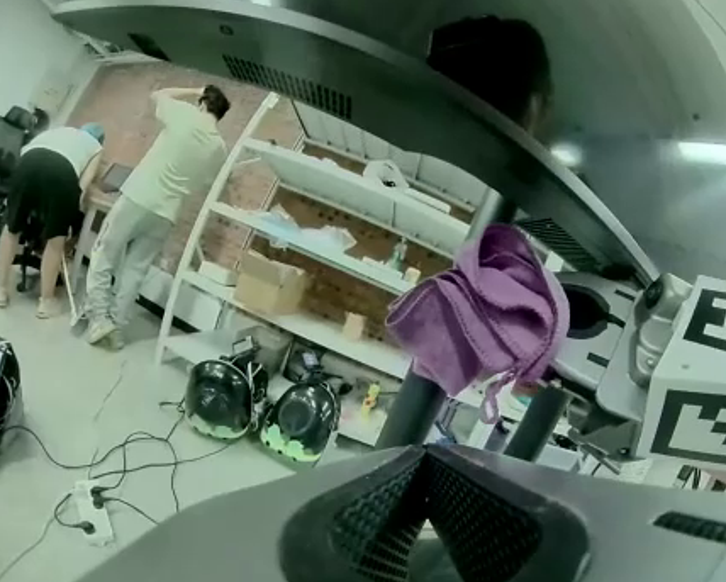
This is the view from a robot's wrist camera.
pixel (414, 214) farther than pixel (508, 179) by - 128 centimetres.
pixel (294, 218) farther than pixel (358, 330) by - 57 centimetres.
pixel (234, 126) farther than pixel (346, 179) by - 85 centimetres.
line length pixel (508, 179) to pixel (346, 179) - 137 centimetres.
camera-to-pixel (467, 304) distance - 14 centimetres.
